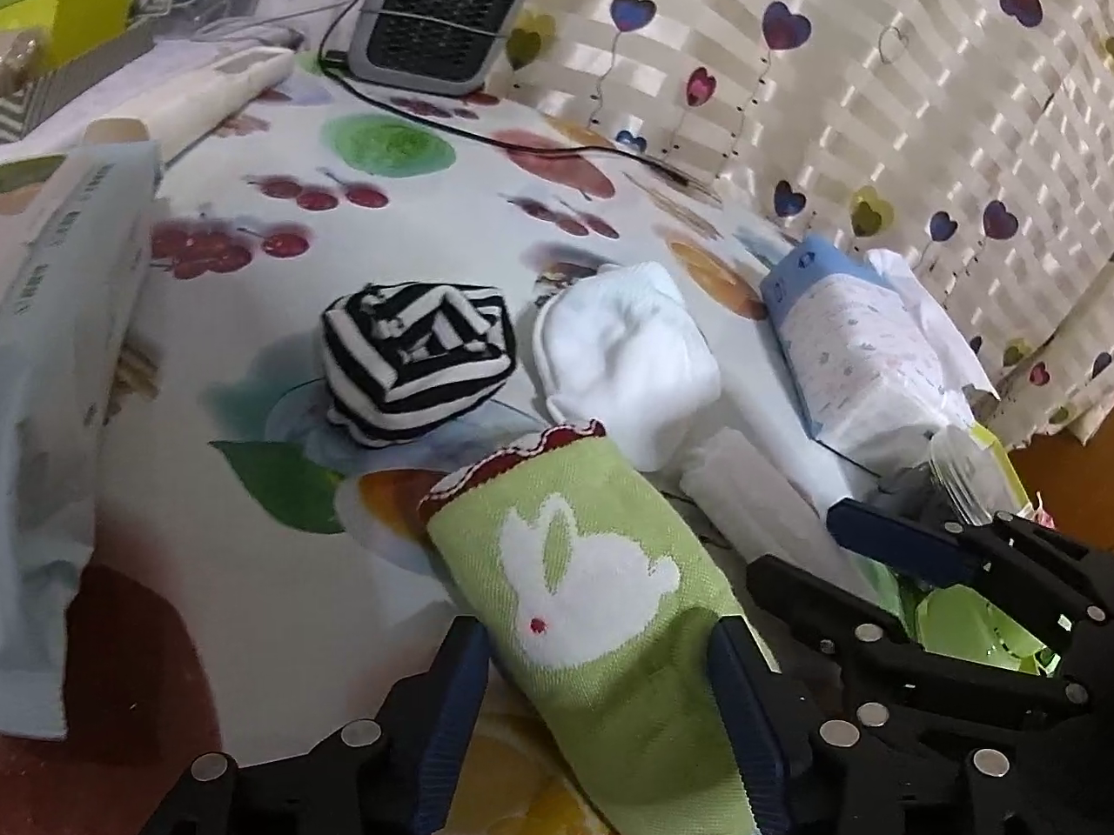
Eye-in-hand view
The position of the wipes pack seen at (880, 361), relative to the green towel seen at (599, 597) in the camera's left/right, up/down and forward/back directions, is 5.3 inches to the right, 3.4 inches up and 4.1 inches forward.
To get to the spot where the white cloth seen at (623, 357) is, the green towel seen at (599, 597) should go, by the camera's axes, 0.3 inches to the right, 2.6 inches up and 1.8 inches forward.
